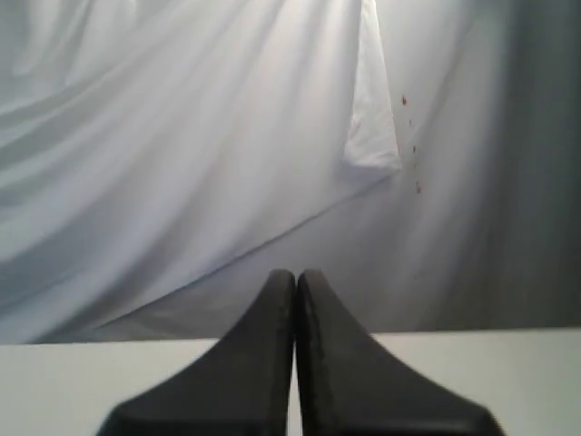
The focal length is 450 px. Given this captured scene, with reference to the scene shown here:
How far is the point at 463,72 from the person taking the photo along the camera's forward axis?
118.4 cm

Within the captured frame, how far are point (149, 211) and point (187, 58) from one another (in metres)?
0.447

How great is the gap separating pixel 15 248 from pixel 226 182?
2.170 feet

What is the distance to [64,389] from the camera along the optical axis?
68.8 centimetres

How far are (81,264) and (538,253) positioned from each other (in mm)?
1314

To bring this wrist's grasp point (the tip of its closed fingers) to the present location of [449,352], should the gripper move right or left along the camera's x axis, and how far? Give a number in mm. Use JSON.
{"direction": "right", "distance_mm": 234}

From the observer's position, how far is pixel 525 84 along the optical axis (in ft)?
3.845

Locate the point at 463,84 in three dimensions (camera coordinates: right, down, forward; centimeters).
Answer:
(45.9, -30.4, 118.9)

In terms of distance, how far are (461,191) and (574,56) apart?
0.431m

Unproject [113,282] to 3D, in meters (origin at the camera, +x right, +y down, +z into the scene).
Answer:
(-0.527, 0.246, 1.350)

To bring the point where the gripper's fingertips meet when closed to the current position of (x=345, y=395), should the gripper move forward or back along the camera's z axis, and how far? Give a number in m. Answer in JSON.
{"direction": "back", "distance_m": 0.060}

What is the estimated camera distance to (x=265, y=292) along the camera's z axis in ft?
0.327

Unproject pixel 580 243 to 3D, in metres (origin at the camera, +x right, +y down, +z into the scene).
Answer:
(0.789, 0.119, 1.225)

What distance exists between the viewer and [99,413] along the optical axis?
2.019 ft

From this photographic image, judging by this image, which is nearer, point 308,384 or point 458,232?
point 308,384

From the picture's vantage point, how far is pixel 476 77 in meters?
1.183

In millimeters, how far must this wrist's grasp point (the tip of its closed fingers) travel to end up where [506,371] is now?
596

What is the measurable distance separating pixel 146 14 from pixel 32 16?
32.4cm

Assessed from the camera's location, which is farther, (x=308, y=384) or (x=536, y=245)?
(x=536, y=245)

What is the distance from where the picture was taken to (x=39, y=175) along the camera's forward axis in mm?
1304

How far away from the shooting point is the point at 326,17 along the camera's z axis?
1.187 meters

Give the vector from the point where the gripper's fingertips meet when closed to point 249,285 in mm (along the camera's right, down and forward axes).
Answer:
(-123, 223, 1222)

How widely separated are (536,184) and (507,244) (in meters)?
0.179

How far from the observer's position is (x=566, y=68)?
1.153 meters
